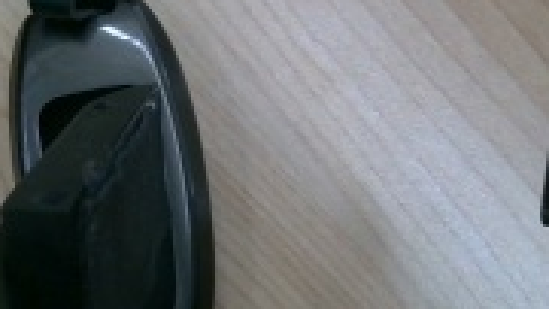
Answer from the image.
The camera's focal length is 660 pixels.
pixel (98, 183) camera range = 7 cm.
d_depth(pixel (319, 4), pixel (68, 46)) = 2 cm.
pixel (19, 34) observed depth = 15 cm.
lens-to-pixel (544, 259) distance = 17 cm.
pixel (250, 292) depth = 16 cm.
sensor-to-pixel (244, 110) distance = 17 cm.
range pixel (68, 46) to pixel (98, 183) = 9 cm.
